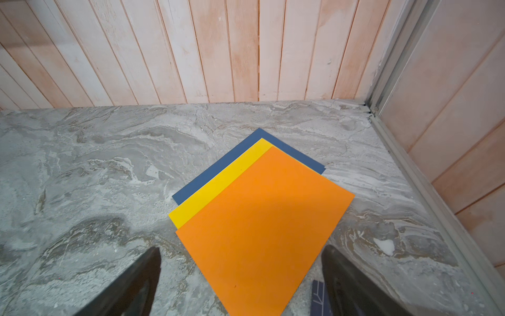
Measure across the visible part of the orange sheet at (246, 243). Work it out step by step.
Real size ≈ 21.3 cm
Opposite edges: (216, 292), (298, 162)
Apparent size = √((298 − 216)² + (292 − 162)²) = 154 px
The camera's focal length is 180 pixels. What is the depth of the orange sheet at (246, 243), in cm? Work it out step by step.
Depth = focal length × real size ÷ apparent size = 180 × 21.3 ÷ 154 = 24.9 cm
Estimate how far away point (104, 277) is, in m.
0.218
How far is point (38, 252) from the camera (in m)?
0.247
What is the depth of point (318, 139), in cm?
34.7
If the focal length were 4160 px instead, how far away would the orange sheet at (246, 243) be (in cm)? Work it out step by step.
Depth = focal length × real size ÷ apparent size = 4160 × 21.3 ÷ 154 = 575.4 cm
